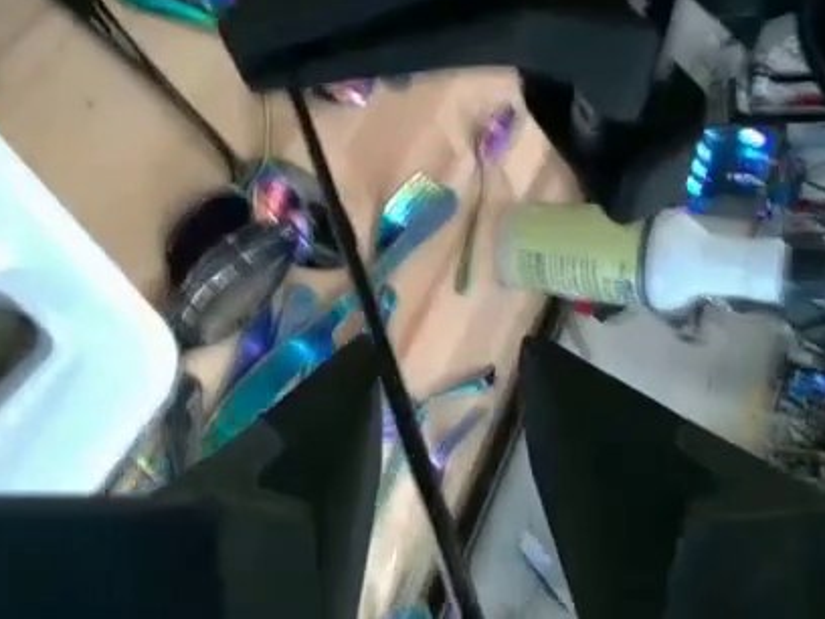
Q: Along the tool's pointing axis, how far past the tip is the iridescent spoon @ x=492, y=142 (millimetres)? Tell me briefly.
A: Around 367 mm forward.
Q: is it lined up with the iridescent spoon @ x=492, y=142 within 30 mm or not
A: no
